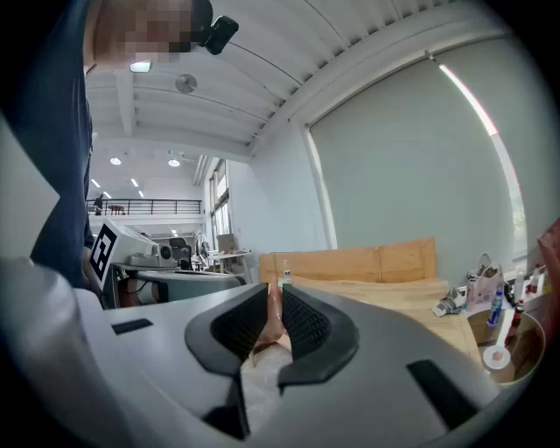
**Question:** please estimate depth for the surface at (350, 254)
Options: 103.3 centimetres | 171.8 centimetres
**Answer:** 103.3 centimetres

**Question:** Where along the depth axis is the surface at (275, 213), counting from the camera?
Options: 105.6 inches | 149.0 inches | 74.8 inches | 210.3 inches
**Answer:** 74.8 inches

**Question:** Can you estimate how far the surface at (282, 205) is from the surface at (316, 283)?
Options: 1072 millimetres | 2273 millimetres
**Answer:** 1072 millimetres

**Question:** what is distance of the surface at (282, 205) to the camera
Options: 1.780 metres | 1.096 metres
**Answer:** 1.780 metres

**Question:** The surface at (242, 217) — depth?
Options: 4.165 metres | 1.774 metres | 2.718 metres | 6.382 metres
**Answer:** 2.718 metres

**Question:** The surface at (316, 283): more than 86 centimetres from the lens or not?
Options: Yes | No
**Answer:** Yes

